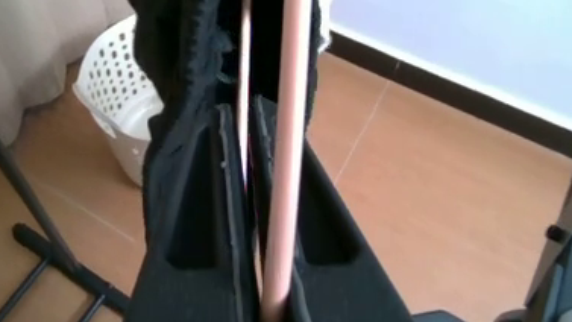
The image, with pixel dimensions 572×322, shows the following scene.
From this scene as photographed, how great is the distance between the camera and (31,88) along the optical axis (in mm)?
1227

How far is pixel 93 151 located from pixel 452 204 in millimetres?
965

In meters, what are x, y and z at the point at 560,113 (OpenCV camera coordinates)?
(0.676, -0.122, 1.348)

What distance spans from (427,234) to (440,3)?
0.579 metres

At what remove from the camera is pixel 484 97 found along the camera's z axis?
1411 mm

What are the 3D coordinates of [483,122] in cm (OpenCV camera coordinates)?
(54.7, -11.2, 149.2)

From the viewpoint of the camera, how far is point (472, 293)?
1.223 metres

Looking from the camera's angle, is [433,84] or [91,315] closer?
[91,315]

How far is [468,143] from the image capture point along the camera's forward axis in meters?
1.448

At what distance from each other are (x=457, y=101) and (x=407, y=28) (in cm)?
25.3

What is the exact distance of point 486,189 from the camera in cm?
137.7

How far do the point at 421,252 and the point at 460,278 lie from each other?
100 mm

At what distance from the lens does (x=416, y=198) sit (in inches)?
52.77

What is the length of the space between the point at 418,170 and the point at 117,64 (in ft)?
2.747

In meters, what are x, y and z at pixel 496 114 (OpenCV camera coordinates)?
(0.561, -0.128, 1.434)

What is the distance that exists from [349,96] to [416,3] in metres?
0.314

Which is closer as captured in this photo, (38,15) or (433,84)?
(38,15)

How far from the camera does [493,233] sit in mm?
1310

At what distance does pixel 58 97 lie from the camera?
138.6 centimetres

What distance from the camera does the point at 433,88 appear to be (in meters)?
1.482
